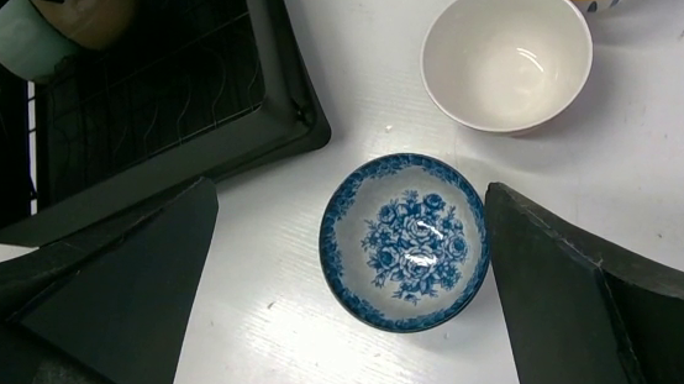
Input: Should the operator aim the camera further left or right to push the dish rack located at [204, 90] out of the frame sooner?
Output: right
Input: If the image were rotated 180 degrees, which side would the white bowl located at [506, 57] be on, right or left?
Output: left
